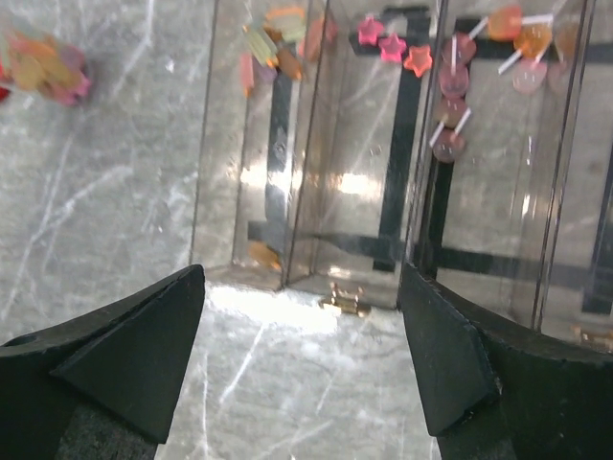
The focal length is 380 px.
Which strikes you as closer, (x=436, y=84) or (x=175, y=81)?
(x=436, y=84)

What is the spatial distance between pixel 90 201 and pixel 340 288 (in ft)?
0.92

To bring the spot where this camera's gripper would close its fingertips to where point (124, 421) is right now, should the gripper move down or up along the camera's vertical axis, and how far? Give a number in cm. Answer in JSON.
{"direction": "down", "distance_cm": 2.7}

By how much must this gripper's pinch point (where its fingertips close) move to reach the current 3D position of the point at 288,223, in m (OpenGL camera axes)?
(-0.016, 0.022, -0.180)

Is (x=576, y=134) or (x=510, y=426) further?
(x=576, y=134)

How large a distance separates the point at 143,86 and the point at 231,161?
12.8 centimetres

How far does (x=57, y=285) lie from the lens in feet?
1.34

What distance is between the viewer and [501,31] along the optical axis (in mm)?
277

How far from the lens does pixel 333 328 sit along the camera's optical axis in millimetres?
319

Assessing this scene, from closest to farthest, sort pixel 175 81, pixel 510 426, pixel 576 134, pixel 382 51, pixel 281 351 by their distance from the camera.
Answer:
pixel 510 426
pixel 576 134
pixel 382 51
pixel 281 351
pixel 175 81

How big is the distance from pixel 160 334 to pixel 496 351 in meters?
0.09

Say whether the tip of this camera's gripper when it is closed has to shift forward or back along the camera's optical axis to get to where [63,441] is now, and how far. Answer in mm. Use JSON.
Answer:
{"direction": "back", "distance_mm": 79}

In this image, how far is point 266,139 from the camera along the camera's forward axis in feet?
1.10

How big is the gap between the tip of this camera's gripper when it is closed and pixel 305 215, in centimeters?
17.9

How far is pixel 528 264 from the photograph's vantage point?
0.28m

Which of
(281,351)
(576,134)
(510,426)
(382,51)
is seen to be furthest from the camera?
(281,351)

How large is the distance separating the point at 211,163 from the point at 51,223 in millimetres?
210

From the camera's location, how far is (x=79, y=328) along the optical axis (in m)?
0.08

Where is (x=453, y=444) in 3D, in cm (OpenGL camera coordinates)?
(3.4, -5.3, -9.1)

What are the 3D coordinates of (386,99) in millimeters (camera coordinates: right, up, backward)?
(59, 105, -305)

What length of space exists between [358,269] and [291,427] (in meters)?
0.15

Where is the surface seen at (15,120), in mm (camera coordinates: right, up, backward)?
(-341, 123, -427)

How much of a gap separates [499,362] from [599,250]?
257 mm

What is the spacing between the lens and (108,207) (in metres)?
0.39

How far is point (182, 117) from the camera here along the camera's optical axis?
0.36 m

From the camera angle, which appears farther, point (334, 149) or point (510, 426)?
point (334, 149)

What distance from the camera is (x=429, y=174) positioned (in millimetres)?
296
